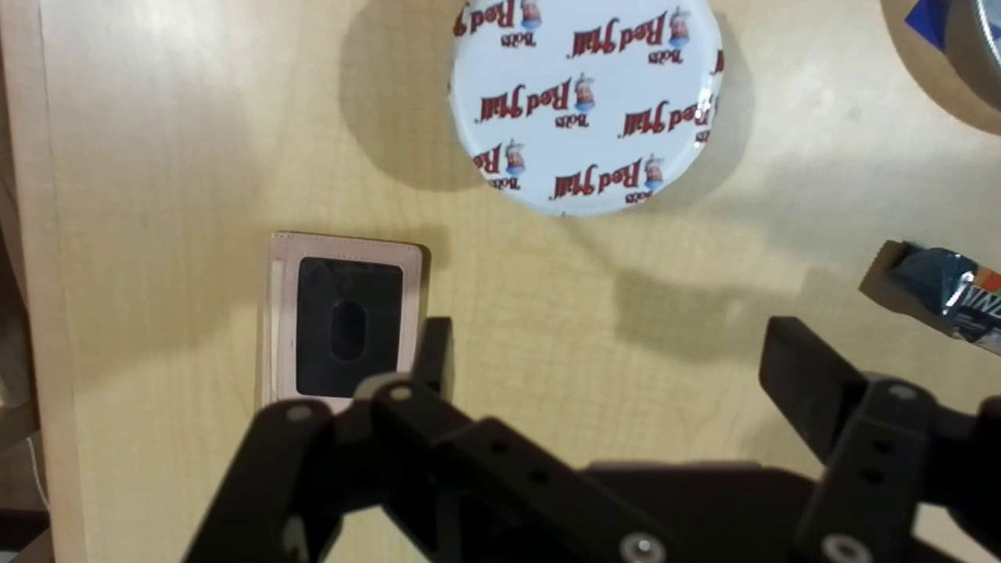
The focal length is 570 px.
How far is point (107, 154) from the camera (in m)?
0.281
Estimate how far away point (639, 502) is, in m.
0.086
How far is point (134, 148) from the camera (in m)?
0.281
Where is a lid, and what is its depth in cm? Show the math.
Position in the image: (589, 75)
Opposite edges: (452, 107), (714, 107)
Size in pixels = 714 − 452 = 262 px
Physical size ≈ 9.1 cm
Distance from the camera = focal length × physical size ÷ size in pixels = 570 × 9.1 ÷ 262 = 19.8 cm
